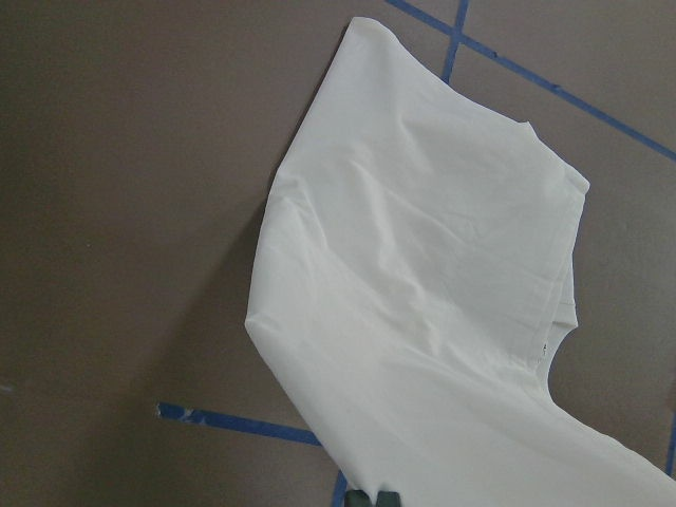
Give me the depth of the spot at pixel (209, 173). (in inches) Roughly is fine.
About 15 in.

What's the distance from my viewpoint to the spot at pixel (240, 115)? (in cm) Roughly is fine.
About 39 cm.

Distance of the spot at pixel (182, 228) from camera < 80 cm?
Yes.

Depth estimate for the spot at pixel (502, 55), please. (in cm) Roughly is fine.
About 50 cm.

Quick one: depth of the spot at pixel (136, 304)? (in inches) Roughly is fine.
About 14 in.

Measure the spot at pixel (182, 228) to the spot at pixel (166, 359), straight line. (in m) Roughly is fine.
About 0.10 m.

